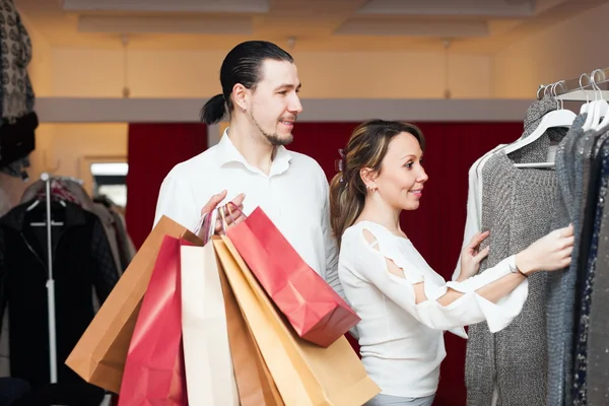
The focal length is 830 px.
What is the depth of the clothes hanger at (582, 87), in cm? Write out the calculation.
Endpoints: (584, 73), (584, 111)
Real size ≈ 8.7 cm
Size in pixels = 111 - 73 = 38 px
Distance from the camera = focal length · real size / size in pixels = 830 · 8.7 / 38 = 190.0 cm
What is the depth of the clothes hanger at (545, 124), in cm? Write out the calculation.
Endpoints: (561, 81), (507, 155)
Real size ≈ 25.2 cm
Size in pixels = √((561 - 507)² + (155 - 81)²) = 92 px
Distance from the camera = focal length · real size / size in pixels = 830 · 25.2 / 92 = 227.3 cm
